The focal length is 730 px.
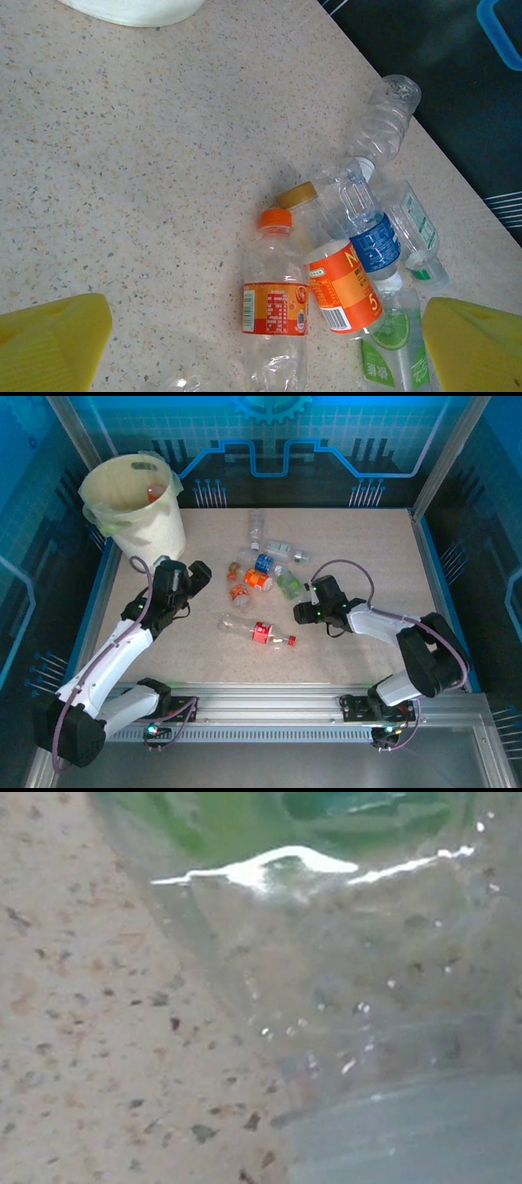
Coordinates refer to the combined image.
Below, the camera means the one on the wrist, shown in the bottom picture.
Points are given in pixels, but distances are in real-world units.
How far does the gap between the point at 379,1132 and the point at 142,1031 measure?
72 mm

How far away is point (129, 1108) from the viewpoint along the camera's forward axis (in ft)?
0.468

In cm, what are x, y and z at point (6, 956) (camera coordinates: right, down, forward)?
(-5.0, -0.6, 15.9)

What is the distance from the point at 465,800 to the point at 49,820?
0.341ft

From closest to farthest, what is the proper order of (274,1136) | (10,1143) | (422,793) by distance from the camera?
(422,793) < (274,1136) < (10,1143)

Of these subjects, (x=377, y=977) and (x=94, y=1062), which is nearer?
(x=377, y=977)

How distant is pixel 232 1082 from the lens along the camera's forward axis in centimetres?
13.5

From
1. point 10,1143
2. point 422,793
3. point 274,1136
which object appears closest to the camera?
point 422,793

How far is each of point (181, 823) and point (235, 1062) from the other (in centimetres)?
6.1

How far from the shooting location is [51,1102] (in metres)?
0.149

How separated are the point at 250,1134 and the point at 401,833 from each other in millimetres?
70

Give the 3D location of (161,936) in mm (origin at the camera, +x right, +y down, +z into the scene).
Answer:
(-18, -10, 146)

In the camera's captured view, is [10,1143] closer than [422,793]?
No

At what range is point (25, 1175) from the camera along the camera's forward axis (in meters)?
0.149

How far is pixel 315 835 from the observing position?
3.22 inches

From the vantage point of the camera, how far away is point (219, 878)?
3.43 inches

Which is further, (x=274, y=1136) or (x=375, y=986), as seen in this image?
(x=274, y=1136)

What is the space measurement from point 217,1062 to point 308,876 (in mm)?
60

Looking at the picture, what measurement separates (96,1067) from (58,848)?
0.045 meters

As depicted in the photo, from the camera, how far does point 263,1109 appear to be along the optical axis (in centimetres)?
13.2

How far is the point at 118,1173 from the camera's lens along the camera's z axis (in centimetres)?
14.1

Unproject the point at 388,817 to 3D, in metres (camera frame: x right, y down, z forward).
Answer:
(0.014, -0.018, 0.079)

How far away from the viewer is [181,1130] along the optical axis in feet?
0.452
